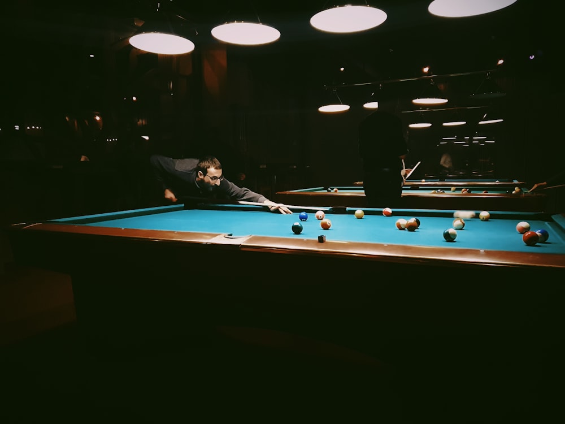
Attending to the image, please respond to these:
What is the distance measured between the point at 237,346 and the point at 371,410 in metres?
0.71

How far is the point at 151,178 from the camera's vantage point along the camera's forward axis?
5.59m

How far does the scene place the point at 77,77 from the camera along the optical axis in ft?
17.3

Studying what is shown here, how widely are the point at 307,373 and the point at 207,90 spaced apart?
5034 millimetres

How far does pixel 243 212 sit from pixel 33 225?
1.38 m

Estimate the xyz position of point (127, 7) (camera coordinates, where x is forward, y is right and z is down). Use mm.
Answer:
(3051, -1271, -1678)

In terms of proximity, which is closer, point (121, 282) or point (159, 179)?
point (121, 282)

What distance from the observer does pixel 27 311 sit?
312 centimetres

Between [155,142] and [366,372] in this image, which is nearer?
[366,372]

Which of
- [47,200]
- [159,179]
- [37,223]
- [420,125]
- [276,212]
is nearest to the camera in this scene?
[37,223]

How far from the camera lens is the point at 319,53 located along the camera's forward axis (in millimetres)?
7125

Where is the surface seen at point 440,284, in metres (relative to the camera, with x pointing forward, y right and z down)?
(1.19, 0.50, 0.23)

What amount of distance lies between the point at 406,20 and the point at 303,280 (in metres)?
5.18

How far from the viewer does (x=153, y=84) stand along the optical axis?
5453 millimetres

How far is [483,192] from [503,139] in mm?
4614

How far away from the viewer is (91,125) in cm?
540

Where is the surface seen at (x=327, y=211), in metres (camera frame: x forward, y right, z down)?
(2.72, 0.33, 0.00)

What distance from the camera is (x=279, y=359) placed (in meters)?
2.16

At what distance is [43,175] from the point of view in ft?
15.6

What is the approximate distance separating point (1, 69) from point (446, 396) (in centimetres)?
603

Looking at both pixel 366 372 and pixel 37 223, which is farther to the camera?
pixel 37 223

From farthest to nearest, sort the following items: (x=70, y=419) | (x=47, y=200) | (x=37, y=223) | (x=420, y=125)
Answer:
1. (x=420, y=125)
2. (x=47, y=200)
3. (x=37, y=223)
4. (x=70, y=419)

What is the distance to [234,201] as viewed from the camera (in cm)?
319
